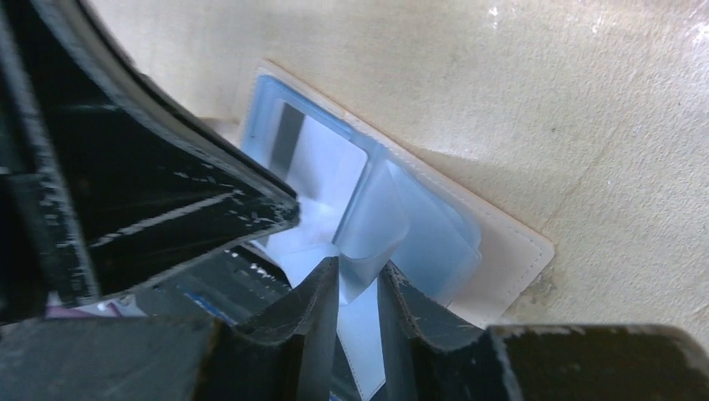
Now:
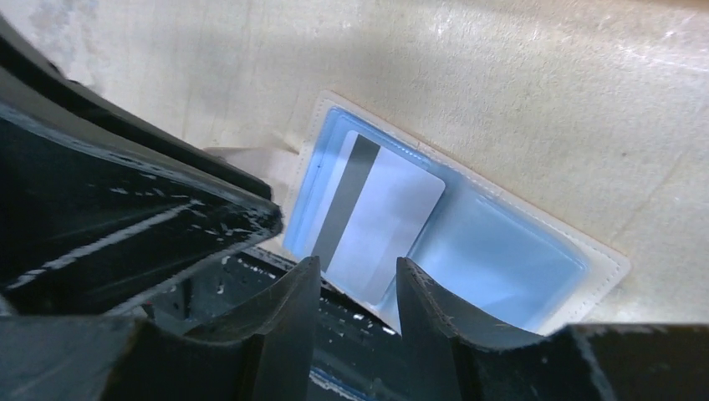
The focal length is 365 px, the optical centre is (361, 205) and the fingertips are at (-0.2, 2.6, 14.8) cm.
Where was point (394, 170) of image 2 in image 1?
[319, 139]
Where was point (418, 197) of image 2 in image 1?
[343, 168]
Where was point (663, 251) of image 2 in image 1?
[595, 242]
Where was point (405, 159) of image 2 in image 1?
[330, 129]
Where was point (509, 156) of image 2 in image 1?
[437, 129]
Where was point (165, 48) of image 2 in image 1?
[128, 13]
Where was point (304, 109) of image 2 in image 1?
[246, 77]
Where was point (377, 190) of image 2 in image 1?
[304, 160]
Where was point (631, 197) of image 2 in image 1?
[561, 179]
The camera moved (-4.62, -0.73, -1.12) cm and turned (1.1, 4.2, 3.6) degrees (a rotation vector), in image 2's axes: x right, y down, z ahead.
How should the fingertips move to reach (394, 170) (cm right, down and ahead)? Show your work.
Match in image 1: (319, 139)
Lens distortion: small
Corrected for the turn = (319, 139) rotated by (-1.1, -4.2, -3.6) degrees = (288, 149)
Shift in x = 288 − 394 = -106 px
Pixels from centre = 288 − 361 = -73 px
Depth = (focal length × move right − pixels from centre × move ahead) / shift = (365 × (-4.62) − (-73) × (-1.12)) / (-106) = (-1686.3 − 81.76) / (-106) = -1768.06 / (-106) = 16.7 cm
Right of the camera = (x − centre x) × depth / focal length = (394 − 361) × 16.7 / 365 = 1.5 cm
Down from the camera = (y − centre y) × depth / focal length = (170 − 205) × 16.7 / 365 = -1.6 cm
From the fingertips = (right, down, depth) − fingertips = (1.5, -1.6, 16.7) − (-0.2, 2.6, 14.8) = (1.7, -4.2, 1.9) cm
Between the fingers? no
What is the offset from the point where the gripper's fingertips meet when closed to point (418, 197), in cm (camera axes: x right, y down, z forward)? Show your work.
Match in image 1: (343, 168)
Lens distortion: small
Corrected for the turn = (343, 168) rotated by (-1.1, -4.2, -3.6) degrees = (314, 177)
Shift in x = 314 − 418 = -104 px
Pixels from centre = 314 − 361 = -47 px
Depth = (focal length × move right − pixels from centre × move ahead) / shift = (365 × (-4.62) − (-47) × (-1.12)) / (-104) = (-1686.3 − 52.64) / (-104) = -1738.94 / (-104) = 16.7 cm
Right of the camera = (x − centre x) × depth / focal length = (418 − 361) × 16.7 / 365 = 2.6 cm
Down from the camera = (y − centre y) × depth / focal length = (197 − 205) × 16.7 / 365 = -0.4 cm
From the fingertips = (right, down, depth) − fingertips = (2.6, -0.4, 16.7) − (-0.2, 2.6, 14.8) = (2.8, -3.0, 1.9) cm
Between the fingers? no
